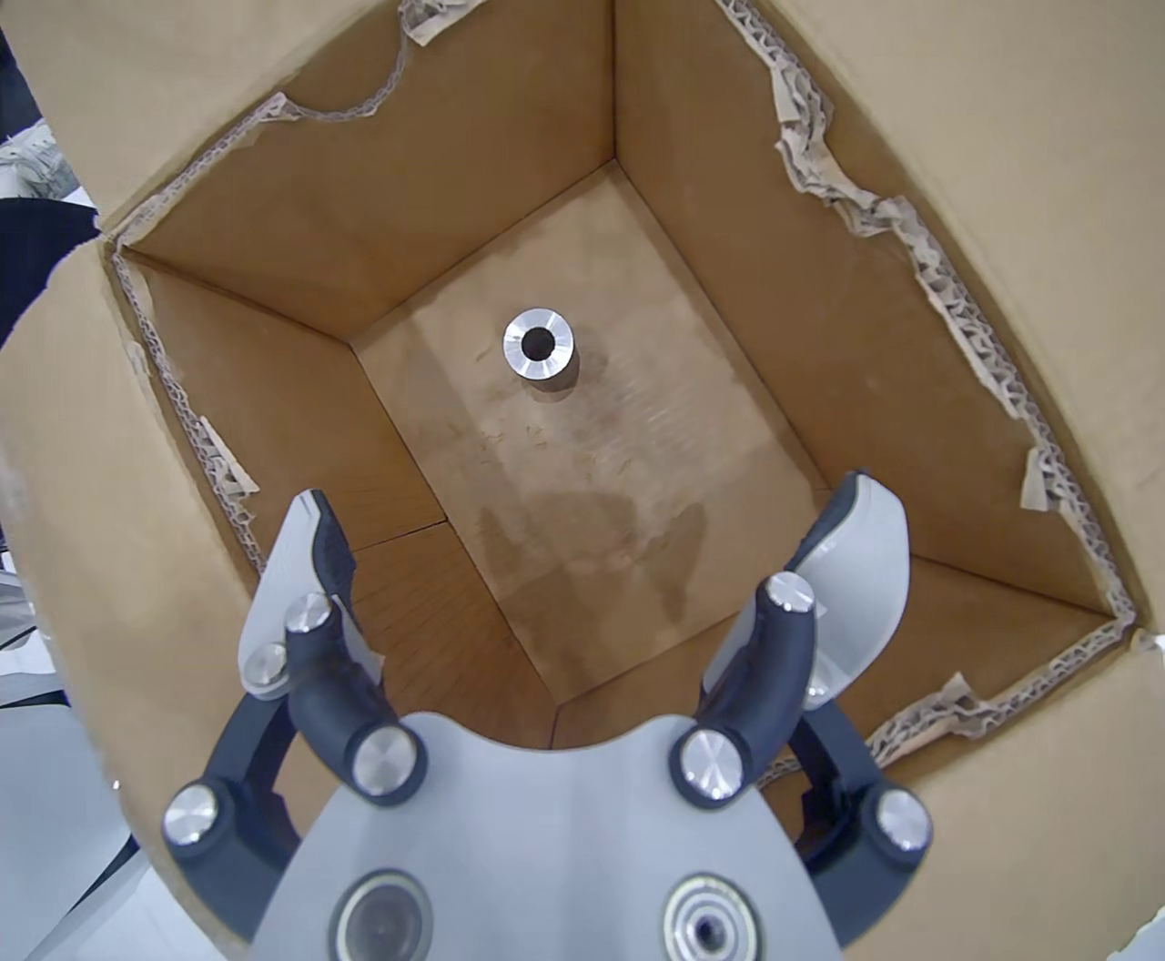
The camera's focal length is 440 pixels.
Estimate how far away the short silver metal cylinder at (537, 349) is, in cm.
23.5
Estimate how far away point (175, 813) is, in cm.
6.0
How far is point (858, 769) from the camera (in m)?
0.069
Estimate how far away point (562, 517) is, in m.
0.280
